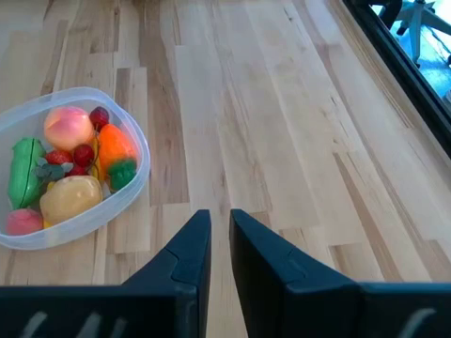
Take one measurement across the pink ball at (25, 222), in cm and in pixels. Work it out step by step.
Actual size ~ 3.3 cm
Edges: (7, 222), (42, 222)
Apparent size = 42 - 7 = 35 px
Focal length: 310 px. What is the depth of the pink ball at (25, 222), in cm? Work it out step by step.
Depth = focal length * actual size / apparent size = 310 * 3.3 / 35 = 29.2 cm
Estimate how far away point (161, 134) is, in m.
0.384
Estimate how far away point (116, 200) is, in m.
0.289
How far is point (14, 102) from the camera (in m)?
0.414
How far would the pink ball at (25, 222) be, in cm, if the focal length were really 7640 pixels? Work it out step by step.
Depth = focal length * actual size / apparent size = 7640 * 3.3 / 35 = 720.3 cm
